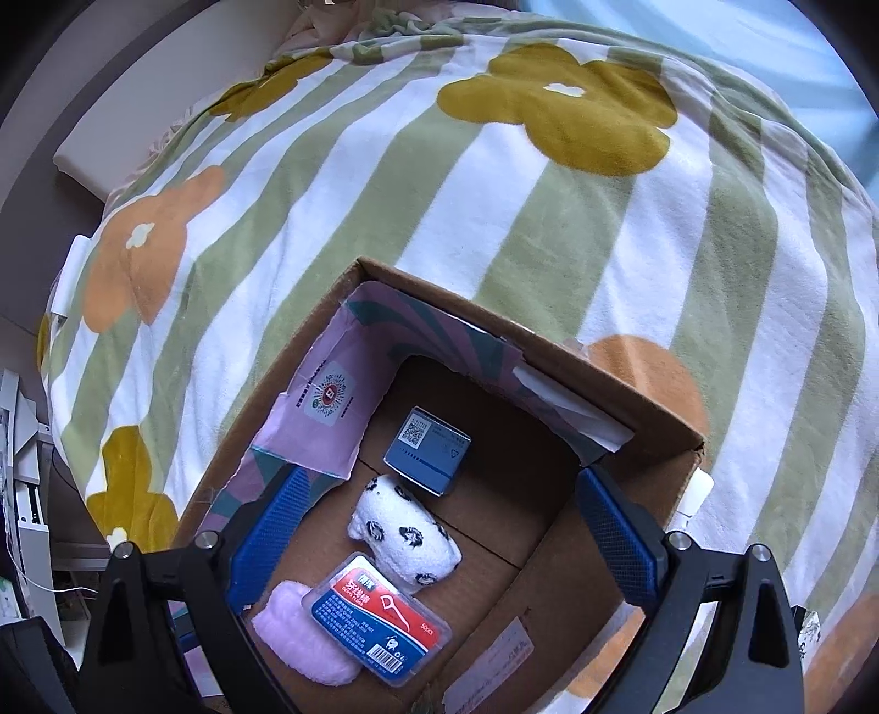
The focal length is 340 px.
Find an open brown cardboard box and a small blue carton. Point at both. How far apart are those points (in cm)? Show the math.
Open brown cardboard box: pixel (649, 418), depth ≈ 10.6 cm
Small blue carton: pixel (429, 456), depth ≈ 17.1 cm
Difference across the image ≈ 8.7 cm
Depth difference = 17.1 - 10.6 = 6.5 cm
Distance = sqrt(difference across the image^2 + depth difference^2) = sqrt(8.7^2 + 6.5^2) = 10.9 cm
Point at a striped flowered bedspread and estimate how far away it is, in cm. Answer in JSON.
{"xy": [495, 220], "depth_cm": 22.4}
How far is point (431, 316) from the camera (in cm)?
14.7
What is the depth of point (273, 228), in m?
0.28
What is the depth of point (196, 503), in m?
0.12
